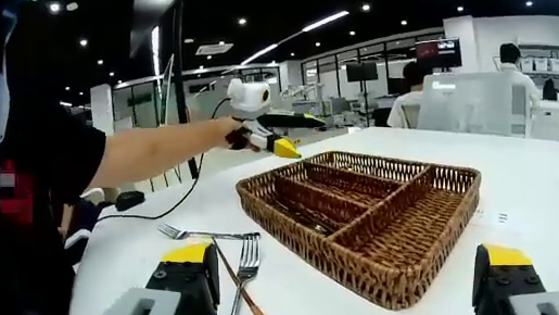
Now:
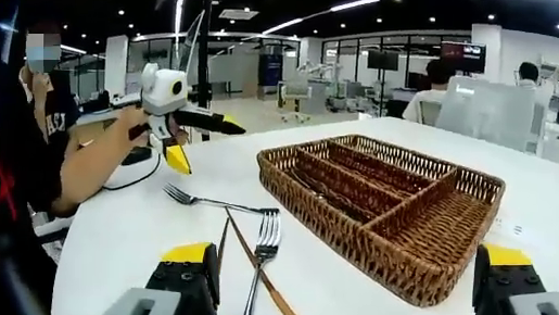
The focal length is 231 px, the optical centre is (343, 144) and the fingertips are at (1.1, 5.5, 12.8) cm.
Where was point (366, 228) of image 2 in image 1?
[328, 240]
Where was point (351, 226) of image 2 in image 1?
[315, 239]
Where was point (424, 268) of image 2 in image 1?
[383, 272]
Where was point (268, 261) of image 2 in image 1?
[249, 280]
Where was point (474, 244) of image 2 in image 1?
[442, 242]
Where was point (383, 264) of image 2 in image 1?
[350, 272]
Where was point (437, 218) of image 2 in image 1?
[413, 220]
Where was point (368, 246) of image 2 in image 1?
[333, 256]
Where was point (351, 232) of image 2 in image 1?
[317, 245]
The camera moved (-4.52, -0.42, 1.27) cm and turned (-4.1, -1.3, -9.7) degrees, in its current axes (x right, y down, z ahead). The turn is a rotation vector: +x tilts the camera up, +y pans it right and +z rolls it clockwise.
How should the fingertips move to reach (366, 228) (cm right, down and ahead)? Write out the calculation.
Same point in image 1: (328, 240)
Lens distortion: small
Without the rotation = (328, 240) rotated by (4.1, 1.3, 9.7) degrees = (319, 218)
Parallax in x = 319 − 366 = -47 px
Pixels from centre = 319 − 343 = -24 px
Depth = (focal length × move right − pixels from centre × move ahead) / parallax = (231 × (-4.52) − (-24) × 1.27) / (-47) = (-1044.12 − (-30.48)) / (-47) = -1013.64 / (-47) = 21.6 cm
Right of the camera ≈ 2.2 cm
Down from the camera ≈ 8.2 cm
From the fingertips = (right, down, depth) − fingertips = (2.2, 8.2, 21.6) − (1.1, 5.5, 12.8) = (1.1, 2.7, 8.8) cm
Between the fingers? no
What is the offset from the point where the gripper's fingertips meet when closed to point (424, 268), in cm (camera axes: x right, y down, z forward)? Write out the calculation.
Same point in image 1: (383, 272)
Lens distortion: too large to triangulate
Depth ≈ 15.3 cm
Right of the camera ≈ 6.3 cm
Down from the camera ≈ 9.7 cm
From the fingertips = (right, down, depth) − fingertips = (6.3, 9.7, 15.3) − (1.1, 5.5, 12.8) = (5.2, 4.2, 2.5) cm
Between the fingers? no
